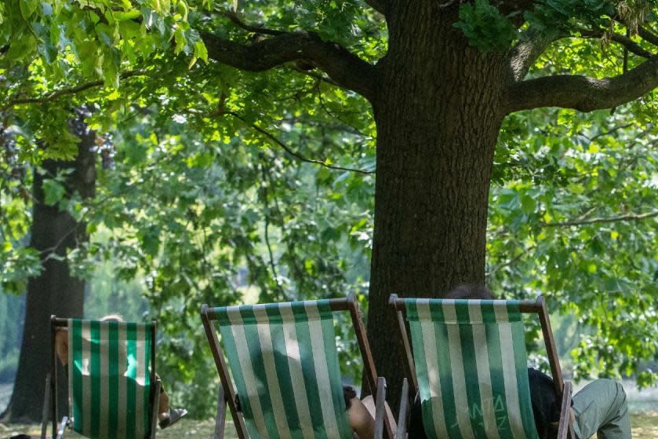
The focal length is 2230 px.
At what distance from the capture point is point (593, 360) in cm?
2958

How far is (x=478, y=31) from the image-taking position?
36.4ft

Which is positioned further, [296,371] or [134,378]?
[134,378]

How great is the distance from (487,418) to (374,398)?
858 millimetres

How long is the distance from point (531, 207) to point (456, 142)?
6.92 meters

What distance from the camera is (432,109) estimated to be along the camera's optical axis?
38.9ft

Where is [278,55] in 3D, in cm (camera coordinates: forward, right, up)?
(1277, -29, 94)

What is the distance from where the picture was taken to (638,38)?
1549cm

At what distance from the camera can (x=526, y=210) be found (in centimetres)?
1877

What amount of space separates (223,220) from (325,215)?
52.9 inches

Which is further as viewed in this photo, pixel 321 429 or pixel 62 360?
pixel 62 360

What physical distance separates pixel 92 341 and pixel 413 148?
318 centimetres

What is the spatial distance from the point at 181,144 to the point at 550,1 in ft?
53.0

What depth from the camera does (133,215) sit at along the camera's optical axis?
28.1 meters

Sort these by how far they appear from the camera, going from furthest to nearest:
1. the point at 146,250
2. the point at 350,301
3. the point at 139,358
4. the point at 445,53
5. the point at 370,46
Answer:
the point at 146,250 → the point at 370,46 → the point at 139,358 → the point at 445,53 → the point at 350,301

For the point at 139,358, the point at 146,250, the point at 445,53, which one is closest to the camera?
the point at 445,53

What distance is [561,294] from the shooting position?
26.2 meters

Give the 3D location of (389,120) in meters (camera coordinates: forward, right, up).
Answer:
(12.10, 0.33, 0.54)

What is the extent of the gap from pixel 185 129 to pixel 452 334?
12594 millimetres

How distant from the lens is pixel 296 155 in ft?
51.0

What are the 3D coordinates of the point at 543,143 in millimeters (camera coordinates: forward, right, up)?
(21121, 2036, 721)

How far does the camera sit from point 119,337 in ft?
46.0
